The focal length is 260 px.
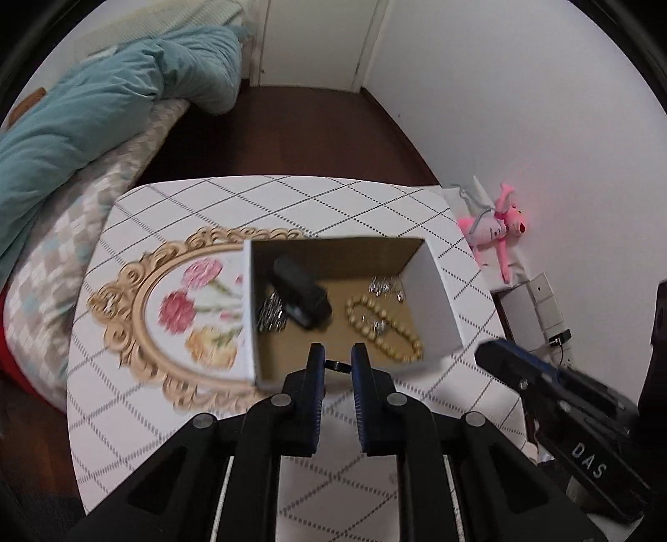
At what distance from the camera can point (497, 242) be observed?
2.416ft

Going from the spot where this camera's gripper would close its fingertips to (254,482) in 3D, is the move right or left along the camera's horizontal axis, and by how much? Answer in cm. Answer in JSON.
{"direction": "left", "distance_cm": 2.0}

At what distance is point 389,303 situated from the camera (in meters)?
0.290

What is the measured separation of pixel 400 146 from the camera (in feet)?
4.603

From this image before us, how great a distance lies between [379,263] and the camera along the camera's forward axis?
11.06 inches

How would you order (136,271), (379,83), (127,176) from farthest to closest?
(379,83) > (127,176) > (136,271)

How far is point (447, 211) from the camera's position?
16.17 inches

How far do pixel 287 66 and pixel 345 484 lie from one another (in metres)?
2.354

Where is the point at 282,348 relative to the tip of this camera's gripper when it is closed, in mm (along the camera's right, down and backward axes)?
(-51, 28, -109)

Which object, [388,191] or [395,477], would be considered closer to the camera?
[395,477]

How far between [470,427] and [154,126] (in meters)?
0.725

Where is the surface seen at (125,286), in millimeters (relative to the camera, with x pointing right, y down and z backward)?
(-249, 3, -227)

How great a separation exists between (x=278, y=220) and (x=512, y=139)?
2.893 ft

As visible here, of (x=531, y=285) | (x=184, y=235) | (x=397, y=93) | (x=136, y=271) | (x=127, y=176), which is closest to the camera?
(x=136, y=271)

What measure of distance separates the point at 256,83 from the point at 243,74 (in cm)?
14.2

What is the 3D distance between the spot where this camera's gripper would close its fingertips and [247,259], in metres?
0.113

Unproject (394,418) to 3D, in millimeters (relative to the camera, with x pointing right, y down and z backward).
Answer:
(20, 46, -76)

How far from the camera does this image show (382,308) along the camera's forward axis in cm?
28.2

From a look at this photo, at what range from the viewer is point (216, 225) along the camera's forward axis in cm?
29.5

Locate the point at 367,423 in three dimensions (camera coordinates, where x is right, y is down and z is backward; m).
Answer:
(0.010, 0.046, -0.074)

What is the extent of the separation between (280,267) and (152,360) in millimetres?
166

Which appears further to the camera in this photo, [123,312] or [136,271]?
[136,271]

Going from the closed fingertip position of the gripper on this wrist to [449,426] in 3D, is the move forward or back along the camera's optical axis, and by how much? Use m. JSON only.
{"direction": "back", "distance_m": 0.058}

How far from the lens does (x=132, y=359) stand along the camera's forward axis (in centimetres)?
19.4

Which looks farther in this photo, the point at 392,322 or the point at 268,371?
the point at 392,322

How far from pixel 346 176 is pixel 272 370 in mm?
1080

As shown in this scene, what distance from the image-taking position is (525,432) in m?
0.236
